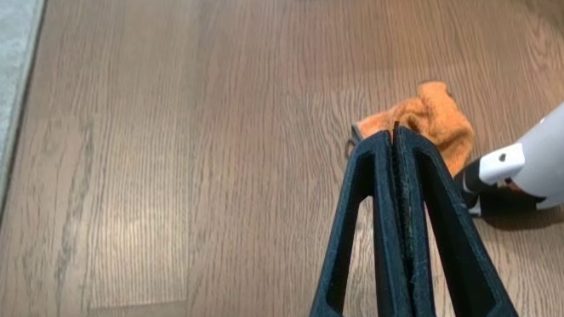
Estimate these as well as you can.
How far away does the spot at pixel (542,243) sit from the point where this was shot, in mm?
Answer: 672 millimeters
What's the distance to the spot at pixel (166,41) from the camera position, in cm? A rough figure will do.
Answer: 91 centimeters
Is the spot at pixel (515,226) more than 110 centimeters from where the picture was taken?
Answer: No
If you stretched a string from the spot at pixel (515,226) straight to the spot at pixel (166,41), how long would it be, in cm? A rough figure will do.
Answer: 61 centimeters
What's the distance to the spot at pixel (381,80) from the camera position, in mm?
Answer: 823 millimeters
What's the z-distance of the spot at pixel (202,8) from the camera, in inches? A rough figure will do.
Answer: 37 inches
